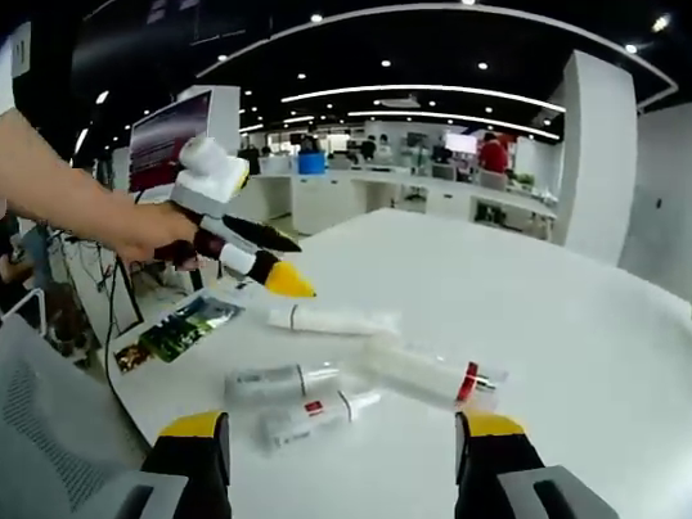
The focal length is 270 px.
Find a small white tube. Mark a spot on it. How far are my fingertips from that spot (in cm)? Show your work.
Where the fingertips would meet: pixel (364, 408), depth ≈ 12.8 cm
Small white tube: pixel (297, 317), depth ≈ 38.1 cm
Forward = object depth − fingertip depth = 38.1 − 12.8 = 25.3 cm
Right of the fingertips ≈ -7.4 cm
Down from the fingertips ≈ -2.7 cm
Distance = √(forward² + right² + down²) = √(25.3² + (-7.4)² + (-2.7)²) = 26.5 cm
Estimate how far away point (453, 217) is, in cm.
220.9
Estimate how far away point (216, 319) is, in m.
0.397
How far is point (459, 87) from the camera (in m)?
3.418
